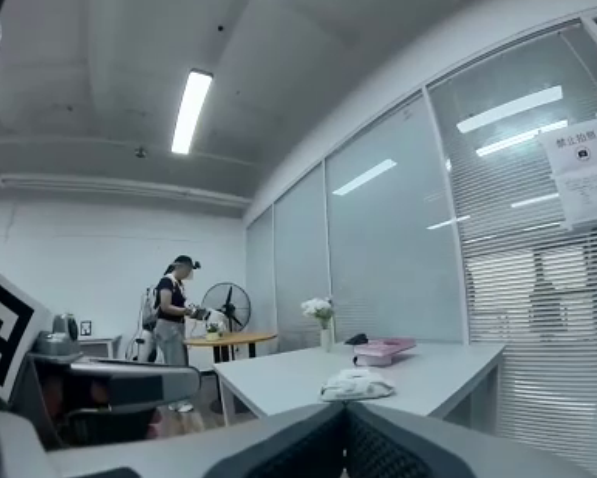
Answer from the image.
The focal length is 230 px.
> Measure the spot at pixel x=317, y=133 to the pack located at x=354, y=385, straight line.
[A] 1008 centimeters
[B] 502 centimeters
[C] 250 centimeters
[C] 250 centimeters
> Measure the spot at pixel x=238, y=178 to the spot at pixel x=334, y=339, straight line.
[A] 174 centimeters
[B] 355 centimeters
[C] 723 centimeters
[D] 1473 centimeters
[B] 355 centimeters
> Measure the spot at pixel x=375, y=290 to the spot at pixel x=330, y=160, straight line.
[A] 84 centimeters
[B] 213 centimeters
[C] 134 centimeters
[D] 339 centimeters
[C] 134 centimeters
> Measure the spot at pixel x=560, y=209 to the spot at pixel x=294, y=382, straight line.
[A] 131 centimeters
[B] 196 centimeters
[A] 131 centimeters
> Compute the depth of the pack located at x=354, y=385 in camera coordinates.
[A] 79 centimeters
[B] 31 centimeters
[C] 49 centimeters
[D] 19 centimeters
[C] 49 centimeters
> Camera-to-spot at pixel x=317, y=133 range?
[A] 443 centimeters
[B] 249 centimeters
[B] 249 centimeters
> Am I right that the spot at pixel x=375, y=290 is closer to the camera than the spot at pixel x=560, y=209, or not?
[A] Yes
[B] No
[B] No
